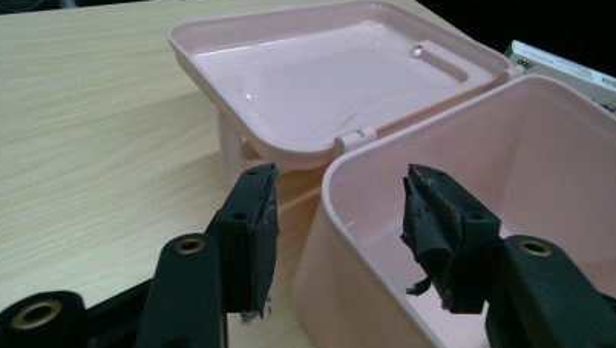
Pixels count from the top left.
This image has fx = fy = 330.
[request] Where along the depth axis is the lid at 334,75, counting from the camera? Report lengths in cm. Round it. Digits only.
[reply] 25
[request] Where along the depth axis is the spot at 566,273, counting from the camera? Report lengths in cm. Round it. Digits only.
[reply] 6
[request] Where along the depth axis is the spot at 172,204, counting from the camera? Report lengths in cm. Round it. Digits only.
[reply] 26
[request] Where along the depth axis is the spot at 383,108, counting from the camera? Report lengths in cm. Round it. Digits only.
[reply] 21
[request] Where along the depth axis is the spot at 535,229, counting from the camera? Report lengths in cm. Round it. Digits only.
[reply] 28
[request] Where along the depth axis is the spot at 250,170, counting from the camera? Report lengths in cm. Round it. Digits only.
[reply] 11
